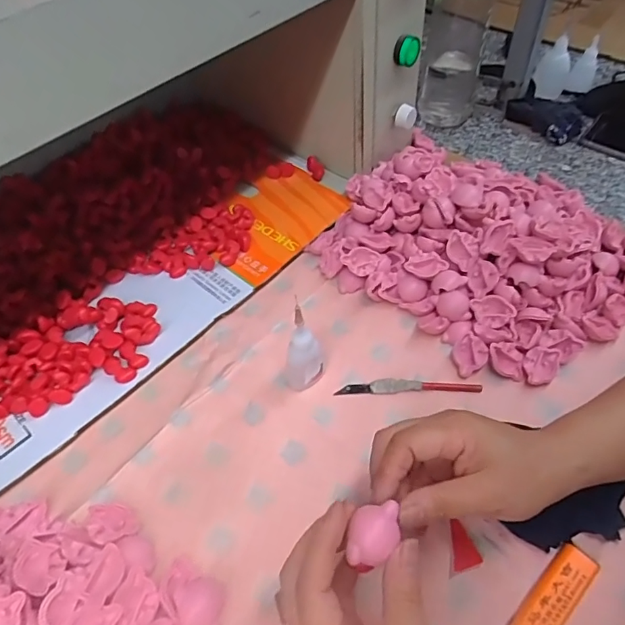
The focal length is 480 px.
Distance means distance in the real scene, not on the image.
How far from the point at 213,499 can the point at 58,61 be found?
0.299 meters

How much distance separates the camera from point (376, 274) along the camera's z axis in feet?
1.482

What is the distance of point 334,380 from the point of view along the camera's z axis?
0.412 m

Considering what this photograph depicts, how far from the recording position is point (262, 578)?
32.7cm

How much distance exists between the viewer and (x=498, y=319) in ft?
1.327

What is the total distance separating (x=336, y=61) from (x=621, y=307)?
1.107ft

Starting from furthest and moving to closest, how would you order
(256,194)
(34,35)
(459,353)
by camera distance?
(256,194)
(459,353)
(34,35)

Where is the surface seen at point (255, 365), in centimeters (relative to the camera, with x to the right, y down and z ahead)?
(-5.0, 4.6, 42.1)

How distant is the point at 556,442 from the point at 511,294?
0.491 feet

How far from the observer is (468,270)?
430mm

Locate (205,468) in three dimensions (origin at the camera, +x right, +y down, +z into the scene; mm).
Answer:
(-83, 121, 375)

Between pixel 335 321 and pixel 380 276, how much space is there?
61 millimetres

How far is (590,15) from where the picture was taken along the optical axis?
29.21 inches

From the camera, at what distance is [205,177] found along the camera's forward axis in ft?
1.756

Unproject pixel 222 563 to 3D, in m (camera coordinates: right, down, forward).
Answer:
(-0.062, 0.172, 0.334)

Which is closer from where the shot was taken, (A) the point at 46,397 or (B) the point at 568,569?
(B) the point at 568,569

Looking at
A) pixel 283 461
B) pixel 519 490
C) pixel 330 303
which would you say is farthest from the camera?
pixel 330 303

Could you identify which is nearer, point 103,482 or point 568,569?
point 568,569

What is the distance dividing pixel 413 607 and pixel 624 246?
1.318ft

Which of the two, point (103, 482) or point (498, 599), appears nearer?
point (498, 599)

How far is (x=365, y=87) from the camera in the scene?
18.15 inches

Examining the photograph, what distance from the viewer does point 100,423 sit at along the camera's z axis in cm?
39.3

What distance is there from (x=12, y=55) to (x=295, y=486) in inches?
12.27
